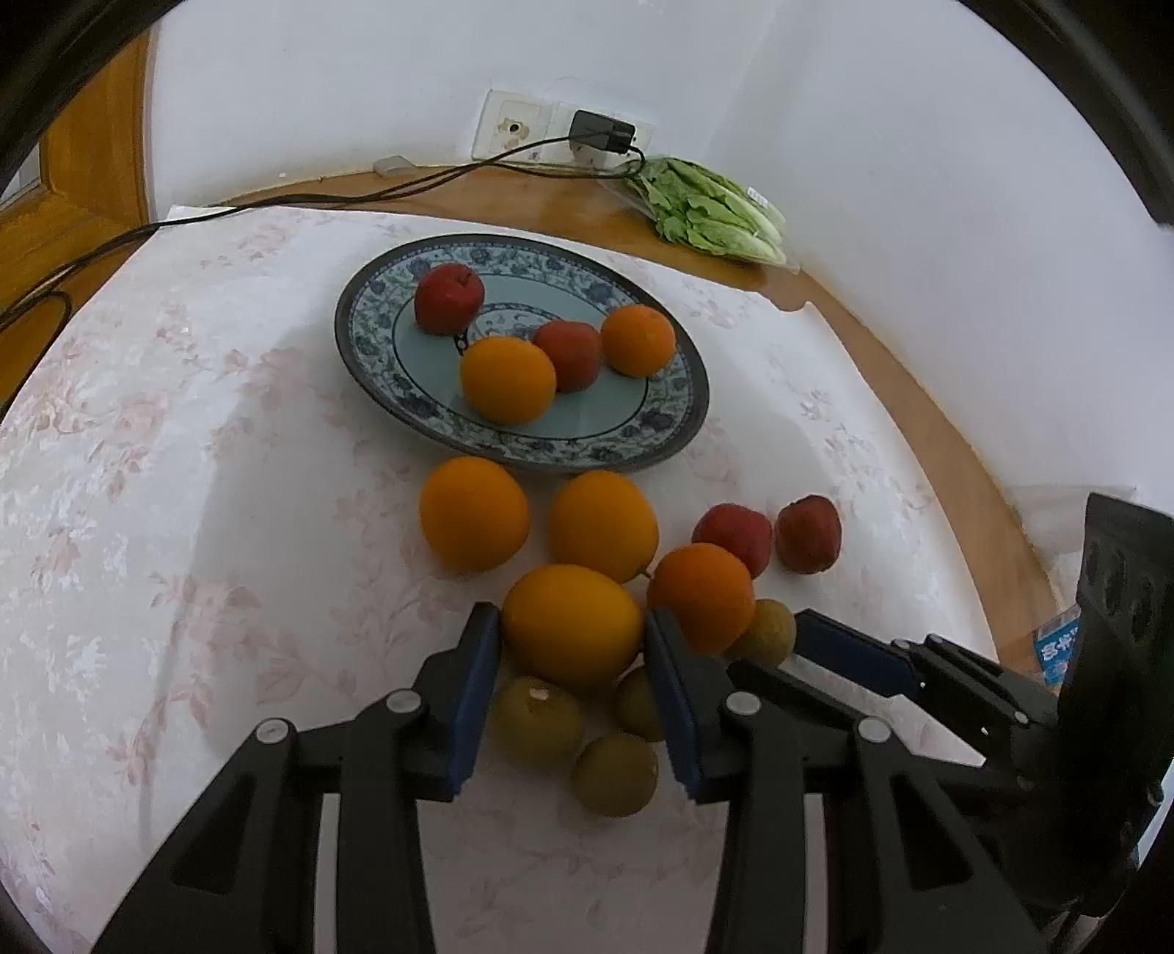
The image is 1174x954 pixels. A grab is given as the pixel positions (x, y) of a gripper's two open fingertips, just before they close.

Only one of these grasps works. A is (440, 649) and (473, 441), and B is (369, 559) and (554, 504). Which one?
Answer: B

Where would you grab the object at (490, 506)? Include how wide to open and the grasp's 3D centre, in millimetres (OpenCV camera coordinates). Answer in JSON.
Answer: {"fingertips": [[385, 511], [549, 555]], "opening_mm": 54, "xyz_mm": [-32, 10, 138]}

